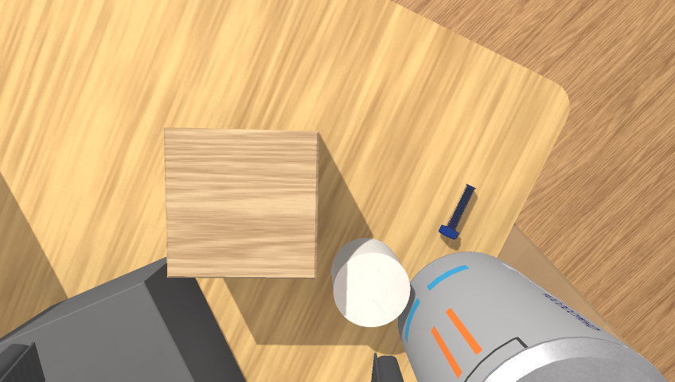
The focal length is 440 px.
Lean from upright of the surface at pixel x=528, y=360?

45°

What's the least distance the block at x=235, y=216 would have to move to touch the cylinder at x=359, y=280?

0.5 in

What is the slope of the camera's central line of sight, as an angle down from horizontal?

82°

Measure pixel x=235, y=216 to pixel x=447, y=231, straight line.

4.4 in

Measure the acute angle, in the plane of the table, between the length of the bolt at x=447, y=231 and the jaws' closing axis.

68°

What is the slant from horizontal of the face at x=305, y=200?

0°

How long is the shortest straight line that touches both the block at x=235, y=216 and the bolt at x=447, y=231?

2.5 in

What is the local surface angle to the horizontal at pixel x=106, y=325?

0°

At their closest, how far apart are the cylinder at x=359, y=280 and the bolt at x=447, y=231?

1.0 in

